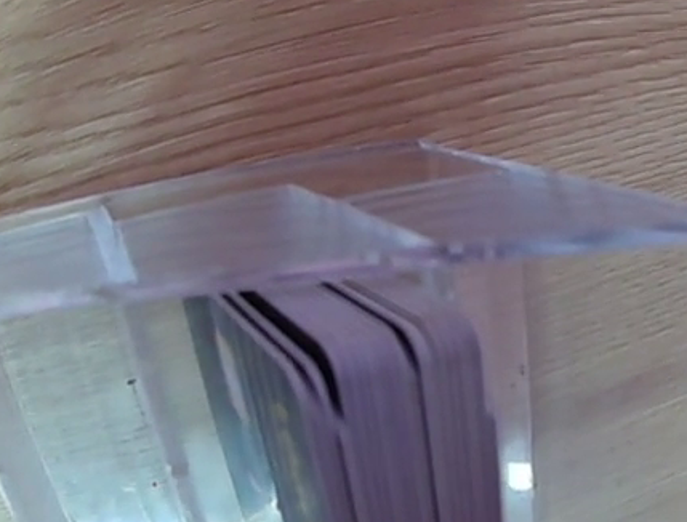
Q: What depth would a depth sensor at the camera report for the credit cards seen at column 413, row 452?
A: Depth: 2.5in.
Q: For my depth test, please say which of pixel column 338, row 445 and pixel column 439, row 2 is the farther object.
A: Pixel column 439, row 2.
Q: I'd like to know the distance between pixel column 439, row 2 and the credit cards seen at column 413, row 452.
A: 3.2in or so.
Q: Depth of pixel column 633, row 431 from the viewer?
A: 5.6in or so.
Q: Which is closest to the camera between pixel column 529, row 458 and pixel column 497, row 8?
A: I'd say pixel column 497, row 8.
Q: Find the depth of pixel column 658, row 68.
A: Estimated at 4.7in.
